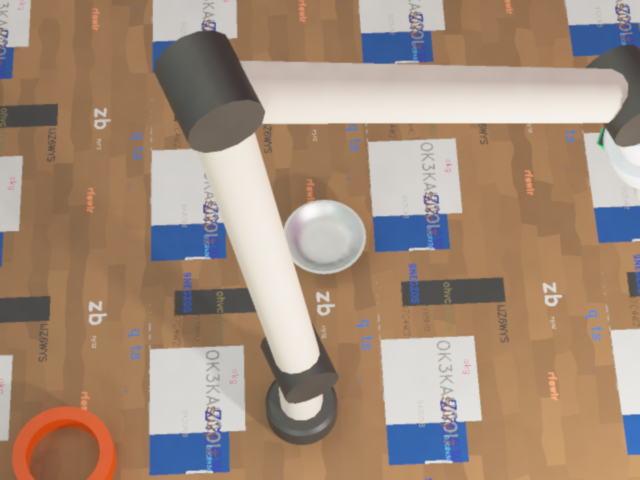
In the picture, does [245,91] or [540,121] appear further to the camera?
[540,121]

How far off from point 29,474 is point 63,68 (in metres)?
0.508

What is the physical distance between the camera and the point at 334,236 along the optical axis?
1.770 meters

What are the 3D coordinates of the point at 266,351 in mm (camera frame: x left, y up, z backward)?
(52, -108, -1552)

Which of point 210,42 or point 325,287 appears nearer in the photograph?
point 210,42

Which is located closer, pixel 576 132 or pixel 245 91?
pixel 245 91

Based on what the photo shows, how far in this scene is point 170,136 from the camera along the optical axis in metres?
1.836

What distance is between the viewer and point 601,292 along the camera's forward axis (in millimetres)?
1740

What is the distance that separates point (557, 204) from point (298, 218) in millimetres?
291

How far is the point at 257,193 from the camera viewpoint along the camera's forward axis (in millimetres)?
1193

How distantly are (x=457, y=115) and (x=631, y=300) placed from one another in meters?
0.620

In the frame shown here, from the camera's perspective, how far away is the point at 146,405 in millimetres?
1684

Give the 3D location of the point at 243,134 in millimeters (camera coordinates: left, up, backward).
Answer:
(52, 72, -1091)

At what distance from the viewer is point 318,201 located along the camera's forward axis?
1.773 m

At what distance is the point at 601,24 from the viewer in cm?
190.3

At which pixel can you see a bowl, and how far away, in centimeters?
(324,236), 177.0 centimeters

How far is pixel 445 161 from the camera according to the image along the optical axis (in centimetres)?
181.8

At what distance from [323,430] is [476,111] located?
0.549 m
